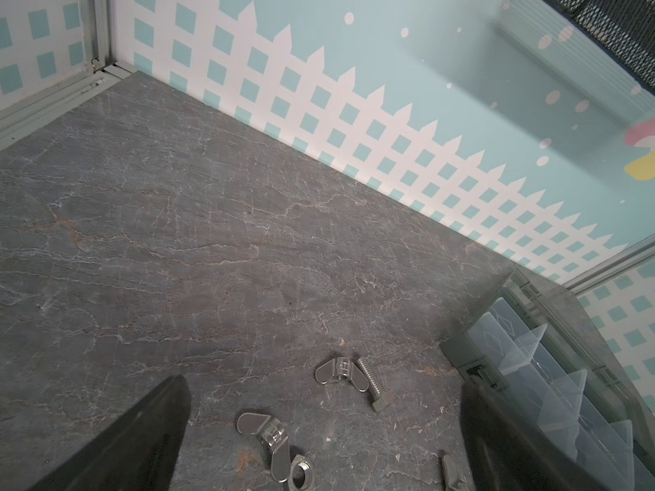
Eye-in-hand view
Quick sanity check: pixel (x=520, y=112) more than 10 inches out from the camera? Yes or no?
Yes.
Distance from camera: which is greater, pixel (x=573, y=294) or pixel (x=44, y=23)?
pixel (x=573, y=294)
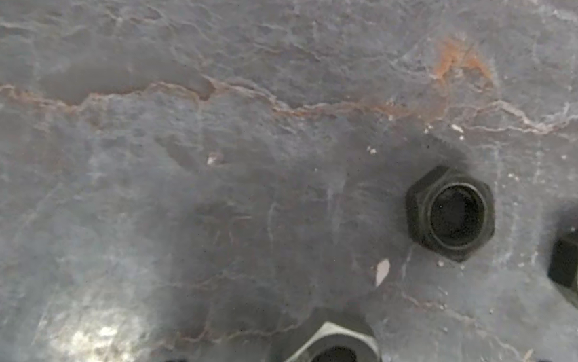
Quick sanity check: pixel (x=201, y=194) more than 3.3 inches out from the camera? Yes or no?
Yes.
